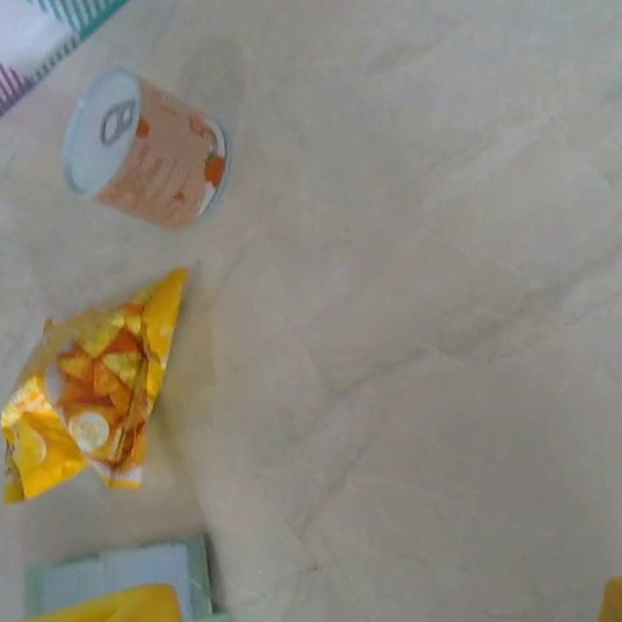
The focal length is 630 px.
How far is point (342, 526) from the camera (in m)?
0.28
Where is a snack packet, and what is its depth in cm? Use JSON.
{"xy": [77, 410], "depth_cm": 31.8}
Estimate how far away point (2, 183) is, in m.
0.57
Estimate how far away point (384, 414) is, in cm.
27.8
